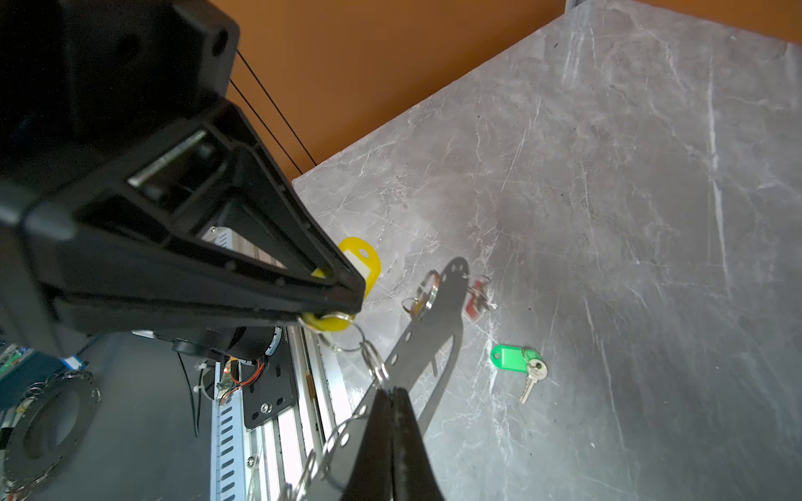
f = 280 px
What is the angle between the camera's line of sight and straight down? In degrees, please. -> 34°
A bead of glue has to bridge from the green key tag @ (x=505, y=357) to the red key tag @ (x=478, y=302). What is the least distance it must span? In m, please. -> 0.035m
